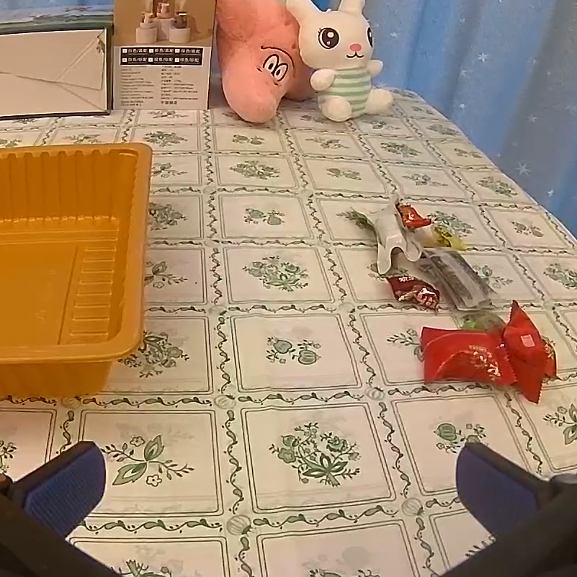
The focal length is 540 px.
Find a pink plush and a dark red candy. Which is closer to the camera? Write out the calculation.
Pink plush: at (260, 55), depth ≈ 67.4 cm
Dark red candy: at (413, 292), depth ≈ 42.9 cm
Depths: 42.9 < 67.4
Answer: dark red candy
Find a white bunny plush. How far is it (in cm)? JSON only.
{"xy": [346, 55], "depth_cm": 66.3}
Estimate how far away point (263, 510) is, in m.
0.29
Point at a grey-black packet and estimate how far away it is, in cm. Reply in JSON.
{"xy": [462, 279], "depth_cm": 44.0}
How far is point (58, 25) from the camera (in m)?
0.58
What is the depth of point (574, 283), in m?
0.50
